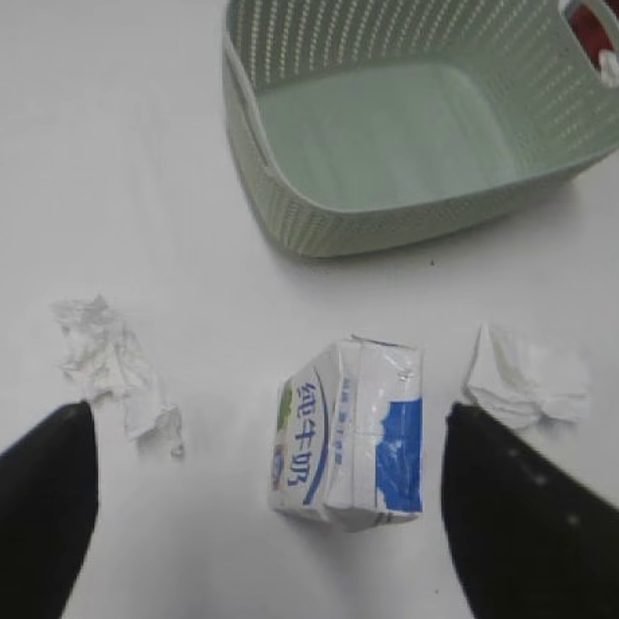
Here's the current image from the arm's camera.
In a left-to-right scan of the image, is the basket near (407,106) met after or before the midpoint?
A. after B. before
A

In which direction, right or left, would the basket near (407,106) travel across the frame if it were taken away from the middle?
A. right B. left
A

